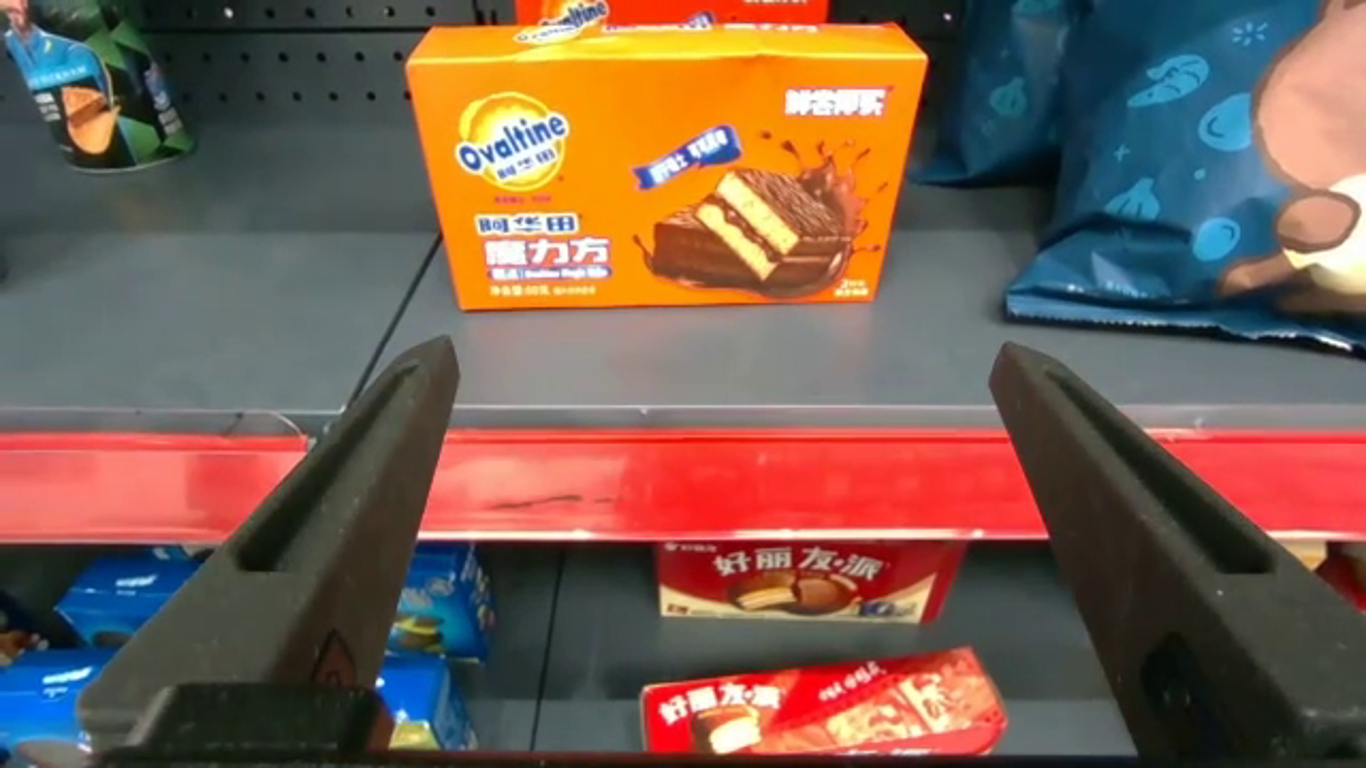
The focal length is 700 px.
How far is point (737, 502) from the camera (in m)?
0.281
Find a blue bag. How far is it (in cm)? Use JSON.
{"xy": [1206, 233], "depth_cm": 29.1}
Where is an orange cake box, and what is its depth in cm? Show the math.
Position in the image: (666, 161)
Endpoints: (427, 169), (903, 161)
Size in the image = sqrt((903 - 427)**2 + (169 - 161)**2) = 476 px
Physical size ~ 20.4 cm
Depth = focal length * physical size / size in the image = 700 * 20.4 / 476 = 30.0 cm
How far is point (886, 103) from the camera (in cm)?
28.8
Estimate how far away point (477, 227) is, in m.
0.308
